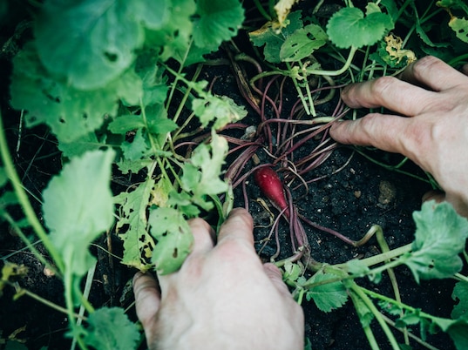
Compute the depth of the leaf with holes at pixel column 302, row 43 in camera coordinates. A rough figure will do. Answer in a sentence.
Answer:
From where the picture was taken, the leaf with holes at pixel column 302, row 43 is about 0.47 meters away.
Identify the one closer to the camera: the radish leaf at pixel column 79, row 207 or the surface at column 196, row 55. Answer in a sentence.
Answer:
Depth-wise, of the radish leaf at pixel column 79, row 207 and the surface at column 196, row 55, the nearer is the radish leaf at pixel column 79, row 207.
Tell me how far into the scene the red radish sits, measured from the camera. A rough figure will do. Answer in a sentence.
Answer:
The range from the camera to the red radish is 0.49 meters.
Find the distance between the surface at column 121, row 21 and the camera. A rough figure will do. Answer in a sentence.
Answer:
The z-distance from the camera to the surface at column 121, row 21 is 0.35 meters.
So how far away from us is the surface at column 180, row 291 in this picture? A rough figure will do. Answer in a sentence.
Answer:
The distance from the camera to the surface at column 180, row 291 is 0.39 meters.
